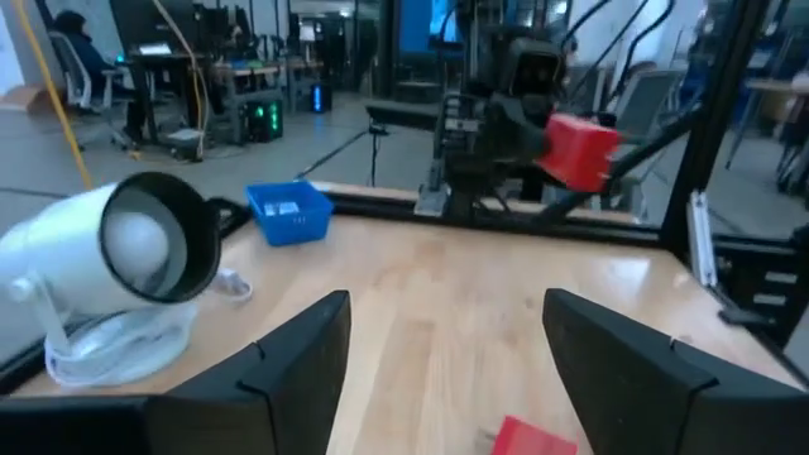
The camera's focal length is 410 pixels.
1. How much jaw opening does the red block at 574,162 require?
[A] 7.2 cm [B] 11.0 cm [C] 4.7 cm [D] 3.1 cm
[C]
2. How far does the red block at 574,162 lie from the point of view of this shot?
[A] 31.5 cm [B] 16.1 cm [C] 61.9 cm
[A]
